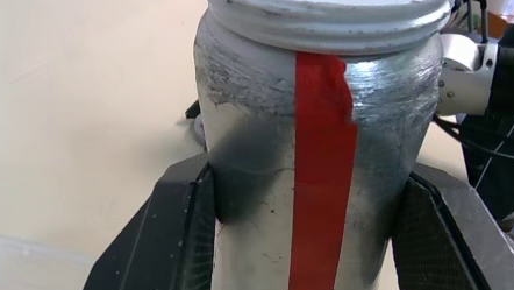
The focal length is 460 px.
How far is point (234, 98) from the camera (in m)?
0.070
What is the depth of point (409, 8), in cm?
6.4
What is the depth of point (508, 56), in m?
0.340
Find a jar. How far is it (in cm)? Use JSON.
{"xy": [320, 52], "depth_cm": 6.4}
